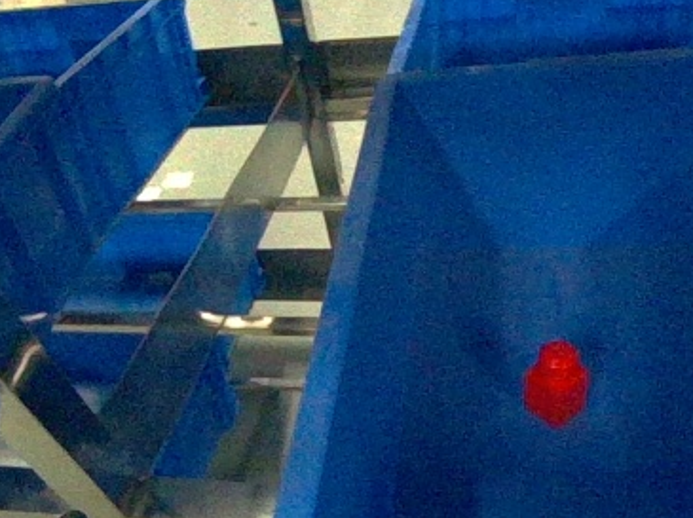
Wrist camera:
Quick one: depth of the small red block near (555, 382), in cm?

51.4cm

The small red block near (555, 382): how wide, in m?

0.045m

